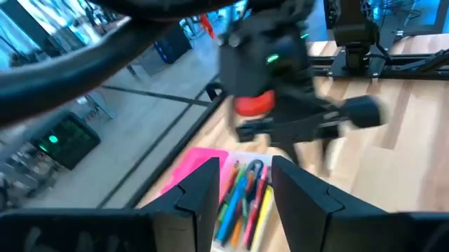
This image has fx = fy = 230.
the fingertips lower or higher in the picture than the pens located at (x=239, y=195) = Higher.
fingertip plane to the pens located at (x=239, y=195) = 29.5 centimeters.
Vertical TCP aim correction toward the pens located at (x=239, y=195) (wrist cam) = Down.
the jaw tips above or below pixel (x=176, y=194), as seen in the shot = Above.
